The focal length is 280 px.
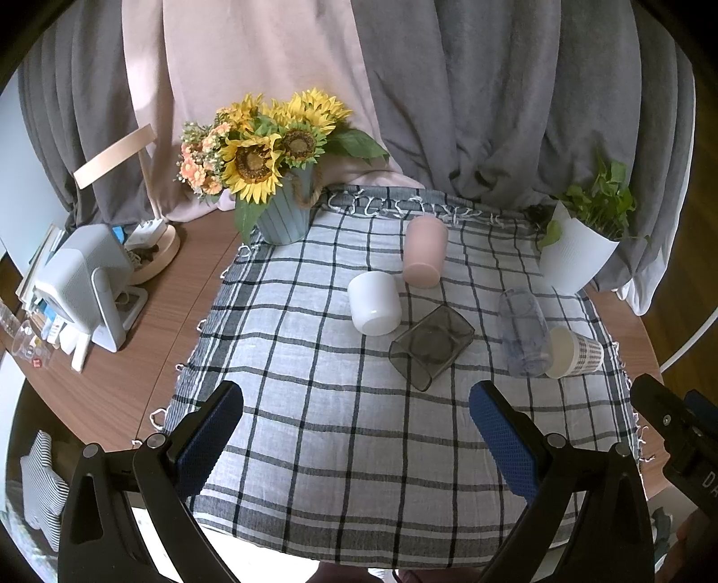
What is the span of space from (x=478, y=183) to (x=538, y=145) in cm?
17.5

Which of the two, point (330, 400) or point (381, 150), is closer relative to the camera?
point (330, 400)

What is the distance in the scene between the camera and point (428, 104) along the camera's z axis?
0.360 m

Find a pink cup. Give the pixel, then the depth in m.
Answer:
(424, 251), 0.393 m

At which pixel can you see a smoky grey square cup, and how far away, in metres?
(431, 345), 0.352 metres

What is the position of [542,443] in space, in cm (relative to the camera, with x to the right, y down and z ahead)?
(5.6, 4.2, 6.1)

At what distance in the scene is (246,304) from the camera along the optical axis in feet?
1.328

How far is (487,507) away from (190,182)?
53.7 cm

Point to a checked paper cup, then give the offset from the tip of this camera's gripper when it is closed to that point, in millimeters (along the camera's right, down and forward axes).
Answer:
[577, 352], offset (289, 28, 140)

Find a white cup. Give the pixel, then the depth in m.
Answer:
(375, 304), 0.333 m

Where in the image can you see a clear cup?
[525, 334]

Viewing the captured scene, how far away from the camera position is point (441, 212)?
0.543 metres

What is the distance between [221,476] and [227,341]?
0.188m

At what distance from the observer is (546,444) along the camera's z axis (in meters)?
0.060

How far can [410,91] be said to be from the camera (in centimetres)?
35.4

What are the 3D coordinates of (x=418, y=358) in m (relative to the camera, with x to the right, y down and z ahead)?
(0.080, 0.070, 0.343)

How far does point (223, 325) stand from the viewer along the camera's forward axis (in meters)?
0.378

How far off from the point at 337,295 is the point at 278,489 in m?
0.281

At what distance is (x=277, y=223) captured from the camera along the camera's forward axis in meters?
0.445

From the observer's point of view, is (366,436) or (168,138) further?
(168,138)

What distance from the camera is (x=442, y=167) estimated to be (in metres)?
0.467

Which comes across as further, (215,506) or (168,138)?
(168,138)

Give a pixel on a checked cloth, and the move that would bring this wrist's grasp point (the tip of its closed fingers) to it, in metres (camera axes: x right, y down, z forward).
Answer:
[341, 431], offset (-0.016, 0.108, 0.158)
